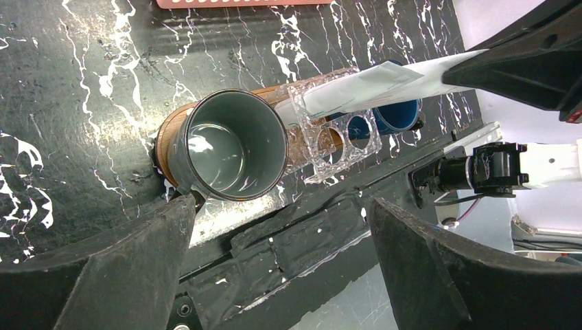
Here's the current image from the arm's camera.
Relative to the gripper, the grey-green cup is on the left.
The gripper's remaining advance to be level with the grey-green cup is 13.2 centimeters.
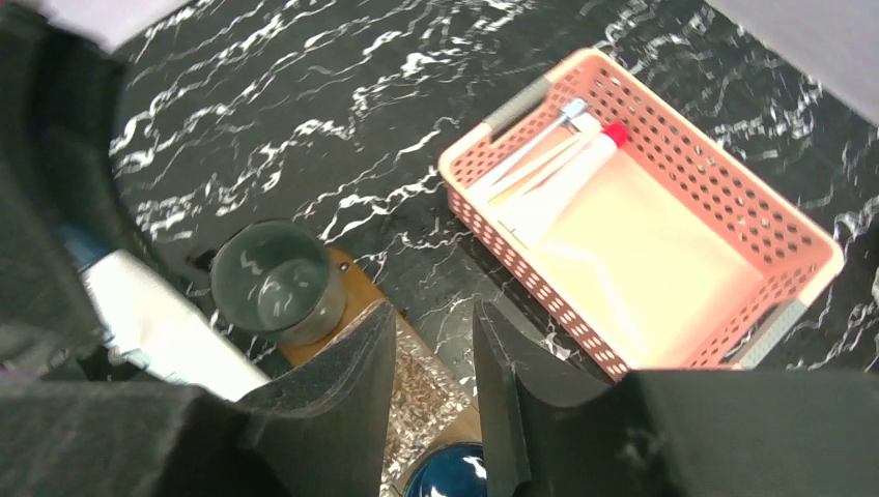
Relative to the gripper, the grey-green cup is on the left.
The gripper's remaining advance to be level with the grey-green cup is 16.8 centimeters.
